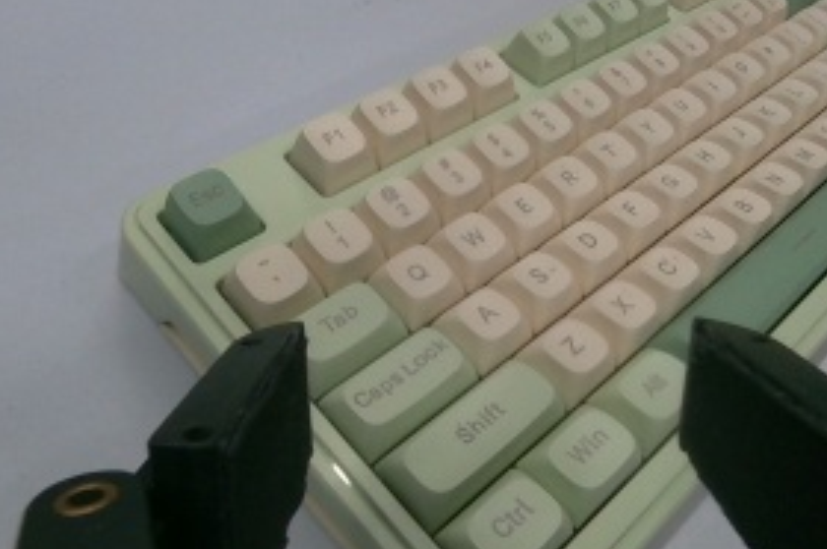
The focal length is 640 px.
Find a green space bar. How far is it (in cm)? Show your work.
Location: (763, 284)
Opposite edges: (765, 241), (808, 289)
Apparent size = √((808 − 765)² + (289 − 241)²) = 64 px
True size ≈ 1.7 cm
Depth = focal length × true size / apparent size = 640 × 1.7 / 64 = 17.0 cm
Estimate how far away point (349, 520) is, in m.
0.130
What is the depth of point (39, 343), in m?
0.170
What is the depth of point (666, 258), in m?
0.167
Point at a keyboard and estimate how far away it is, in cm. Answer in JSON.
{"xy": [698, 149], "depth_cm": 19.4}
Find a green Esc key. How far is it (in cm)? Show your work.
Location: (211, 222)
Opposite edges: (182, 182), (229, 246)
Apparent size = √((229 − 182)² + (246 − 182)²) = 79 px
True size ≈ 1.9 cm
Depth = focal length × true size / apparent size = 640 × 1.9 / 79 = 15.4 cm
